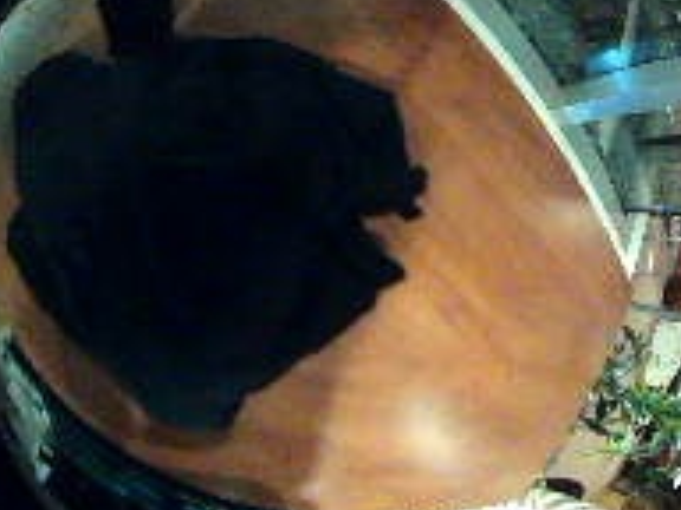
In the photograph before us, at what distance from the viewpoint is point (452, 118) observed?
0.23m

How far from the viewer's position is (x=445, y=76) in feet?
0.72

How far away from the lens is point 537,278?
0.956 ft

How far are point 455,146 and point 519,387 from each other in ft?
1.19

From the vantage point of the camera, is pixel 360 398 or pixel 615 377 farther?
pixel 615 377

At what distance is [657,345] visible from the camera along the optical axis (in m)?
1.77

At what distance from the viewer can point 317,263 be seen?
0.20m

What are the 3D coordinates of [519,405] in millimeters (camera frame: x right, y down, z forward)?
(260, 255, 331)

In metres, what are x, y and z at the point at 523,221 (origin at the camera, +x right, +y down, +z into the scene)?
(0.220, -0.037, 0.270)

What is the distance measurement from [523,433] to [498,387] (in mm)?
170

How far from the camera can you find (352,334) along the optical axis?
0.25 meters

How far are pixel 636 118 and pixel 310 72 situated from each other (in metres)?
0.99

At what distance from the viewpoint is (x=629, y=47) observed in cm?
25.1

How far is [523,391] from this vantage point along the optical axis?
1.072 feet

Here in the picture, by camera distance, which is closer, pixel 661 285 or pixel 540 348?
pixel 540 348

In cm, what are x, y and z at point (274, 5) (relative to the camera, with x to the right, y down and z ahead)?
(-7.7, -20.8, 17.7)

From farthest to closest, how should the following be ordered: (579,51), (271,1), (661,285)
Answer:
1. (661,285)
2. (579,51)
3. (271,1)

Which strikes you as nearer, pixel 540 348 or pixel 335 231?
pixel 335 231

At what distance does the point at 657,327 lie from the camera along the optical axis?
6.226ft

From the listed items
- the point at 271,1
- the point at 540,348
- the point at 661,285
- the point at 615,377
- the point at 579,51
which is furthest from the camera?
the point at 661,285

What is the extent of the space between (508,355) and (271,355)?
0.30 m

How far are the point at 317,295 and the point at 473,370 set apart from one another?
0.23 m

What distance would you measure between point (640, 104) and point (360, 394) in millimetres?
826
